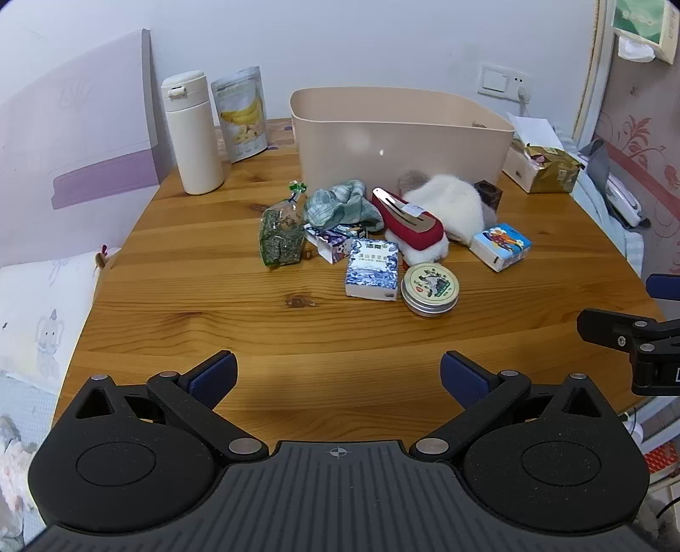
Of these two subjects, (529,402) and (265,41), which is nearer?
(529,402)

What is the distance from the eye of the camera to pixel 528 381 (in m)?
0.083

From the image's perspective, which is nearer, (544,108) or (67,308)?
(67,308)

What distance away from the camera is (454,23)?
0.529 metres

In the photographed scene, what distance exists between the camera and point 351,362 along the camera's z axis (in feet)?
0.809

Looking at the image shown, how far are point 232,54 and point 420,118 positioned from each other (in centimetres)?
44.4

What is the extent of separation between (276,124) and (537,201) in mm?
560

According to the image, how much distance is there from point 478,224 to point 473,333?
13.6cm

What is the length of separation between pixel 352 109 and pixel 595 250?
1.465ft

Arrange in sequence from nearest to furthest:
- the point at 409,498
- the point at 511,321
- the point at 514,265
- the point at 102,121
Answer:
the point at 409,498 → the point at 511,321 → the point at 514,265 → the point at 102,121

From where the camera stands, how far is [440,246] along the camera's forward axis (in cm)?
30.4

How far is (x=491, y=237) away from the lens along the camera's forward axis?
32.9 centimetres

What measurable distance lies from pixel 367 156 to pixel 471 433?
0.323 metres

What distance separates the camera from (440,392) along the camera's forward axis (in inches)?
8.91

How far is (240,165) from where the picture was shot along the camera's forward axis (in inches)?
19.51

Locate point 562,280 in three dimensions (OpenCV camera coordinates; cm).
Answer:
(27.0, 0.3, 31.2)

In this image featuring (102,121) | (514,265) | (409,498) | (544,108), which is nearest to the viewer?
(409,498)

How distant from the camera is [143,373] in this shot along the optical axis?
0.231 metres

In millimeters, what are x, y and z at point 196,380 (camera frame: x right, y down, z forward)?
(-51, 37, 103)

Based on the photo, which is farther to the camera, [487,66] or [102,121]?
[487,66]

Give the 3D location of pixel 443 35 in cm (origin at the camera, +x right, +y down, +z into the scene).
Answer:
(24.8, -57.0, 55.4)

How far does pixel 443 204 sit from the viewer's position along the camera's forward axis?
34.6 centimetres

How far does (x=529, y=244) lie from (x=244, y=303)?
0.322m
